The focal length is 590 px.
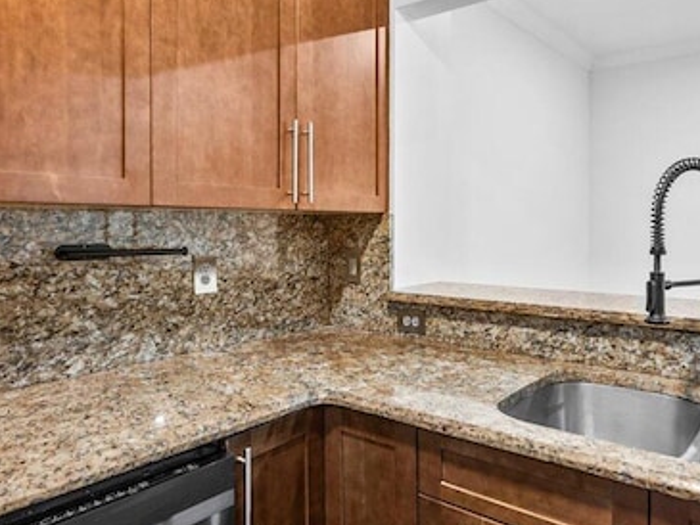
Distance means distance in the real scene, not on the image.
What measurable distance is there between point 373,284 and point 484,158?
1273 mm

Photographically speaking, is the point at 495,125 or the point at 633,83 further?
the point at 633,83

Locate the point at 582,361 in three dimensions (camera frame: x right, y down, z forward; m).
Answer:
(0.67, 0.28, 1.63)

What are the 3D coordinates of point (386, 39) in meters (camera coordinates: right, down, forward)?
(0.13, -0.77, 1.99)

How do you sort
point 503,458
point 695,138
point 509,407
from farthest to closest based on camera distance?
point 695,138 → point 509,407 → point 503,458

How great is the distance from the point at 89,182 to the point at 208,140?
1.03 ft

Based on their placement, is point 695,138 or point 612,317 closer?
point 612,317

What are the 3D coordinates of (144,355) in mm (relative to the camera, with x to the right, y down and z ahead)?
(-573, 261, 1760)

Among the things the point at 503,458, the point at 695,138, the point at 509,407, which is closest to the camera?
the point at 503,458

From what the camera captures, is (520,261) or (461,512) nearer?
(461,512)

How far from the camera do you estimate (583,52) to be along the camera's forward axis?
4046 millimetres

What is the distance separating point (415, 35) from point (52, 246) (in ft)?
4.44

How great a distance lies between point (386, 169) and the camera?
2011mm

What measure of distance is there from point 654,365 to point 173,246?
55.1 inches

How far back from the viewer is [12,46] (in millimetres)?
1168

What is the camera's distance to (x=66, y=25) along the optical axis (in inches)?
48.7

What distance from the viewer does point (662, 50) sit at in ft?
12.8

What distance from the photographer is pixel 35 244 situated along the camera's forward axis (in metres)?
1.53

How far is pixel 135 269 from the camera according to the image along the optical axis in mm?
1736

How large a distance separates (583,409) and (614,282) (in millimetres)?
3064

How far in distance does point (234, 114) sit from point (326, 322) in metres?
0.98

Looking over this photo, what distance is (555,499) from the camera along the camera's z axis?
1.09 m

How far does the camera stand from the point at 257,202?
1602 mm
